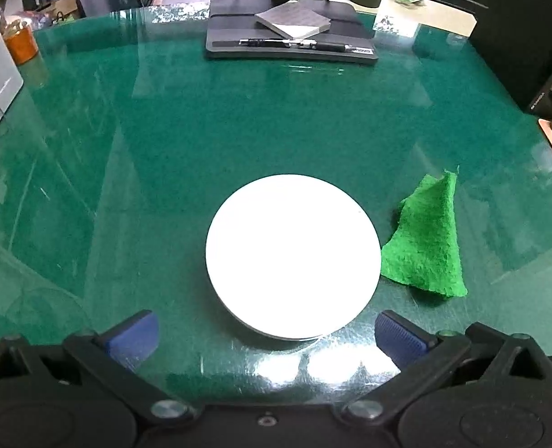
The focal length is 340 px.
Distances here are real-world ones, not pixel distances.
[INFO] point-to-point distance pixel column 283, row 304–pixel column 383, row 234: 14 centimeters
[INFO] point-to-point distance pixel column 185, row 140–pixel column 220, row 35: 18 centimeters
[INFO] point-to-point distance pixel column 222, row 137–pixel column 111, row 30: 30 centimeters
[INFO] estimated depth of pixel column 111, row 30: 40 centimeters
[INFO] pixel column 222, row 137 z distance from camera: 32 centimeters
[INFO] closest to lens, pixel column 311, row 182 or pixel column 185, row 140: pixel column 311, row 182
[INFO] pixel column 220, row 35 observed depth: 38 centimeters
